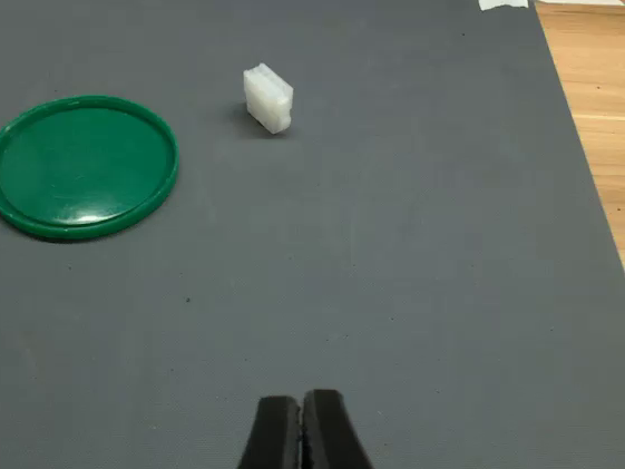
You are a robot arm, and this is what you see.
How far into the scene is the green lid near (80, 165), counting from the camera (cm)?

31.8 cm

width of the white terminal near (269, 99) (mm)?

33 mm

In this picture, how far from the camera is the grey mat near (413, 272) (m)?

0.290 m

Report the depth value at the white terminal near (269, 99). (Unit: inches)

12.8 in

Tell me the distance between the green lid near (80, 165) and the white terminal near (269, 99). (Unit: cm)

9.4 cm

